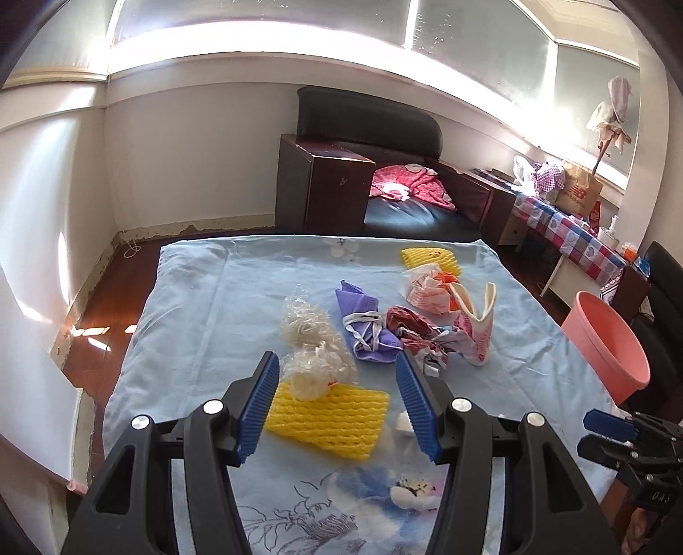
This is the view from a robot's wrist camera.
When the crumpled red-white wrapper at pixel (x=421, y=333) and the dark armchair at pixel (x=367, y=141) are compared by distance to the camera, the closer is the crumpled red-white wrapper.
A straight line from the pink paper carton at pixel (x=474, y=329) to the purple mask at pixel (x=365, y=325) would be 9.3 cm long.
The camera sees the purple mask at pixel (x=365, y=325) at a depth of 22.8 cm.
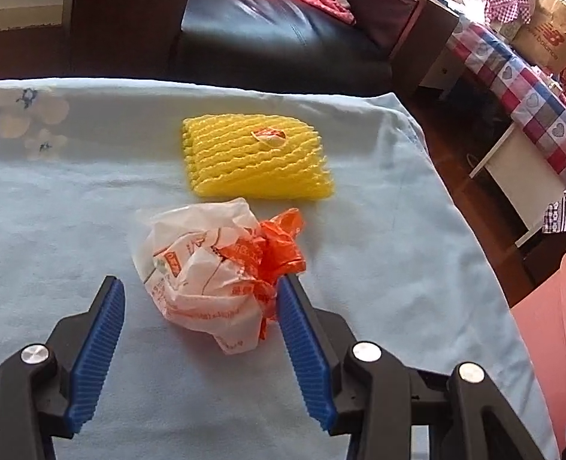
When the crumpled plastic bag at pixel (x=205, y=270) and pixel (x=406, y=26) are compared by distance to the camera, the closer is the crumpled plastic bag at pixel (x=205, y=270).
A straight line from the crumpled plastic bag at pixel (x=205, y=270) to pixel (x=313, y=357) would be 5.1 cm long.
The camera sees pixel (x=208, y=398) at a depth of 13.2 cm.
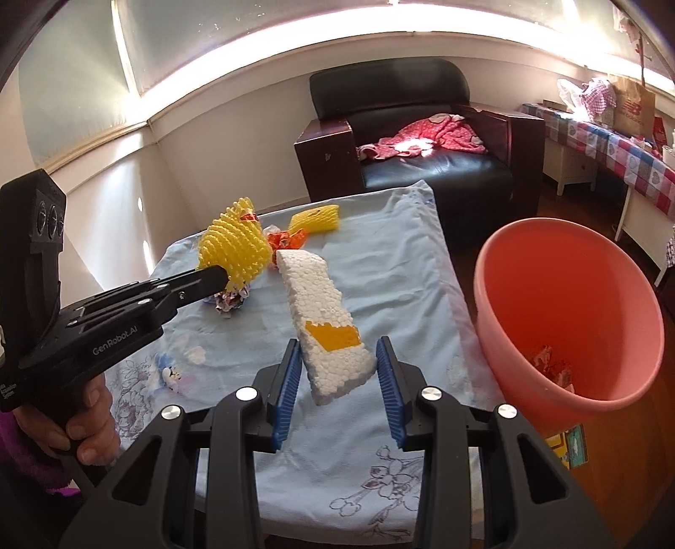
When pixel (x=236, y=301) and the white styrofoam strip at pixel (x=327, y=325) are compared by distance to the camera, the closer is the white styrofoam strip at pixel (x=327, y=325).
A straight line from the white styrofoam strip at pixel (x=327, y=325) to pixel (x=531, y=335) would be 33.3 cm long.
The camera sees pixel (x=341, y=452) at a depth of 15.5 cm.
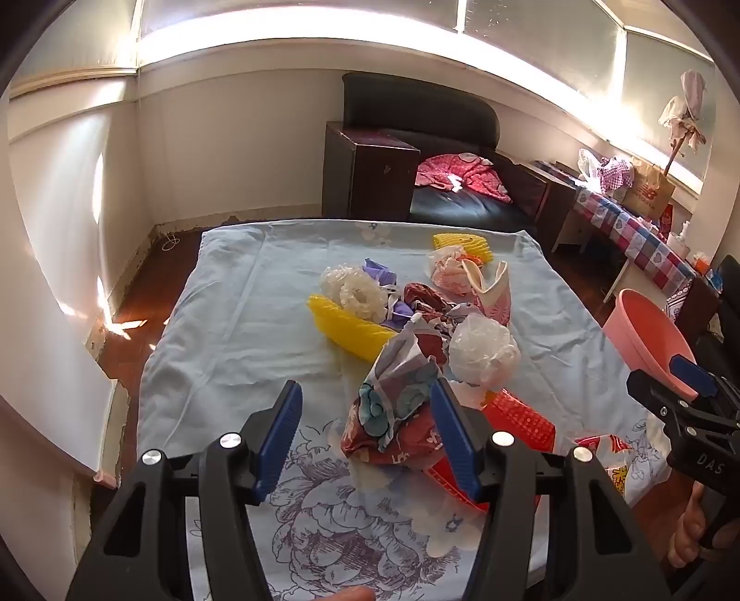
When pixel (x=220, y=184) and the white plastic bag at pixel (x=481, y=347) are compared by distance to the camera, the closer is the white plastic bag at pixel (x=481, y=347).
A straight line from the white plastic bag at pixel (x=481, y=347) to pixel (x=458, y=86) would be 151.4 cm long.
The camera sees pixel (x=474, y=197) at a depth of 97.9 cm.
